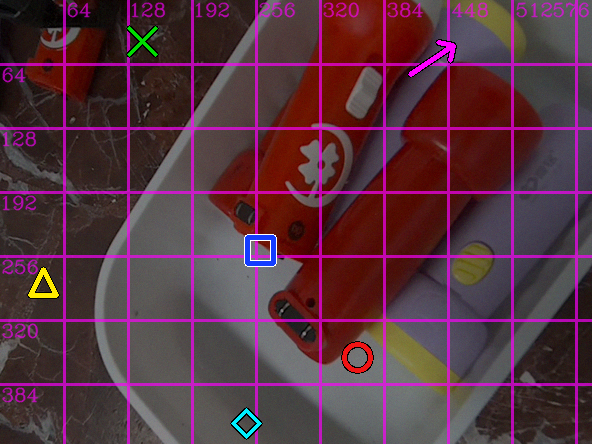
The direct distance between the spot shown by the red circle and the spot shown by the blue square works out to 7.5 cm.
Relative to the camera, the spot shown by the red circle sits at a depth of 25.8 cm.
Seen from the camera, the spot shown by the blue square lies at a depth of 28.4 cm.
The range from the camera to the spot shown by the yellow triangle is 32.4 cm.
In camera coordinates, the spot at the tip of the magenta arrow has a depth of 23.3 cm.
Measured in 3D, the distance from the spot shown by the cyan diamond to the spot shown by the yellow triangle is 16.9 cm.
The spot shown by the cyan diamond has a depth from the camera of 25.8 cm.
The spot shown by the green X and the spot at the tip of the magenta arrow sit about 20.5 cm from each other.
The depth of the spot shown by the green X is 34.1 cm.
